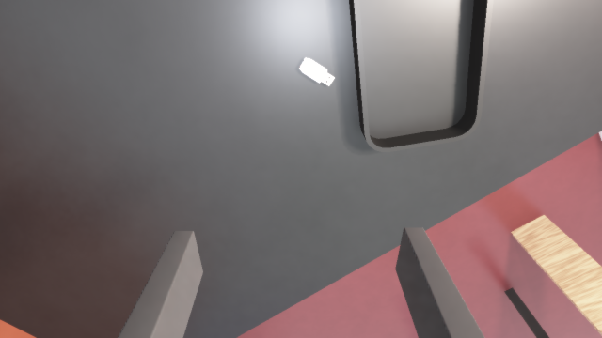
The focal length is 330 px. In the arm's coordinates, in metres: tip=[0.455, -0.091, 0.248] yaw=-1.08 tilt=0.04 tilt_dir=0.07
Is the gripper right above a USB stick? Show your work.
USB stick: pixel (316, 71)
Where the gripper would land: (292, 70)
Gap right in the picture: about 0.028 m
Gap up in the picture: about 0.000 m
Picture right, in the arm's axes = (cos(yaw), sin(yaw)) = (cos(-1.08), sin(-1.08)) = (0.471, -0.882)
Picture up, in the arm's axes = (-sin(yaw), cos(yaw)) = (0.882, 0.471)
Move = gap right * picture right + gap up * picture up = 0.028 * (0.471, -0.882) + 0.000 * (0.882, 0.471) = (0.013, -0.025) m
Goal = tip + move = (0.455, -0.091) + (0.013, -0.025) = (0.468, -0.116) m
Length of the move = sqrt(0.013^2 + (-0.025)^2) = 0.028 m
Lined up (within 0.02 m)? 0.028 >= 0.02, so no
